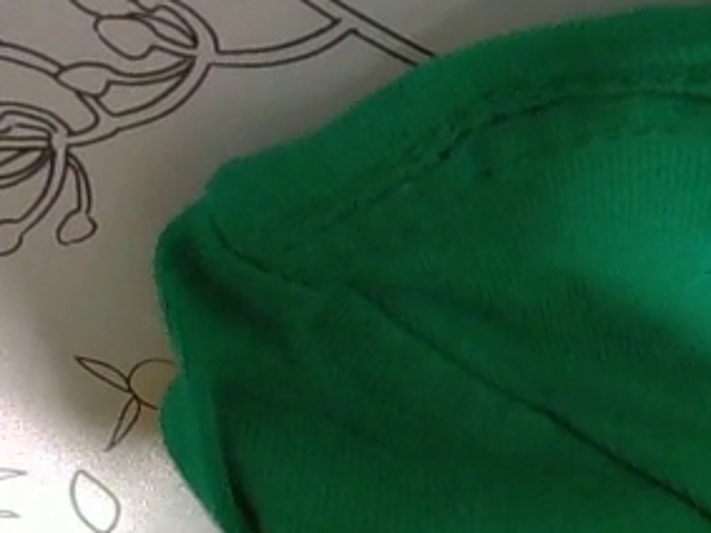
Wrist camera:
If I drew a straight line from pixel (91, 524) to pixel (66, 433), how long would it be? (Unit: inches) 0.5 inches.
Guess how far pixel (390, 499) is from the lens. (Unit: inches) 3.6 inches.
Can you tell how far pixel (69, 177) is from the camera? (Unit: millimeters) 81 millimeters.
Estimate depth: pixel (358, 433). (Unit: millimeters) 92 millimeters.
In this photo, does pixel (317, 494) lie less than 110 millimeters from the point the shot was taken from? Yes.
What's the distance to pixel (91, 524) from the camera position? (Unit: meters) 0.102 meters.
